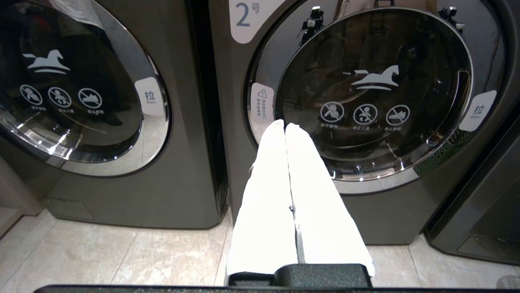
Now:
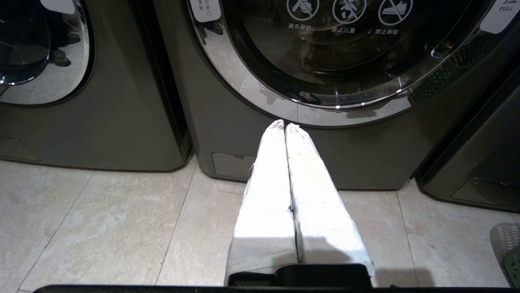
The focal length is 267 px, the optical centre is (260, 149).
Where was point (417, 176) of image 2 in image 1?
[425, 232]
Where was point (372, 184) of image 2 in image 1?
[386, 239]
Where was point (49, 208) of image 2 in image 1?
[101, 264]
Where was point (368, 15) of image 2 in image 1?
[379, 119]
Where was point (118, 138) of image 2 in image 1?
[169, 201]
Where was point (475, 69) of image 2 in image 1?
[461, 153]
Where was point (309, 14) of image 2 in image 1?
[336, 118]
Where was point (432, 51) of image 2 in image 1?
[427, 140]
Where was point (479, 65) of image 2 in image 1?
[463, 150]
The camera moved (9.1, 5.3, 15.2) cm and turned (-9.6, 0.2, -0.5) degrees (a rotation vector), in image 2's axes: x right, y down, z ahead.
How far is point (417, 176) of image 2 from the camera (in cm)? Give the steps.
Same point in image 1: (425, 232)
Lens distortion: small
Without the rotation = (425, 232) rotated by (9.6, -0.2, 0.5) degrees = (417, 186)
Disparity in y = 186 − 176 = 10 px
Pixels from centre = 186 − 149 = 37 px
Depth = (focal length × move down − pixels from centre × move ahead) ÷ disparity = (267 × 5.3 − 37 × 15.2) ÷ 10 = (1415.1 − 562.4) ÷ 10 = 852.7 ÷ 10 = 85.3 cm
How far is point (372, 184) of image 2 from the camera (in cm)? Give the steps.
Same point in image 1: (386, 239)
Lens distortion: small
Without the rotation = (386, 239) rotated by (9.6, -0.2, 0.5) degrees = (379, 192)
Disparity in y = 192 − 184 = 8 px, too small to triangulate
Depth ≈ 80.3 cm
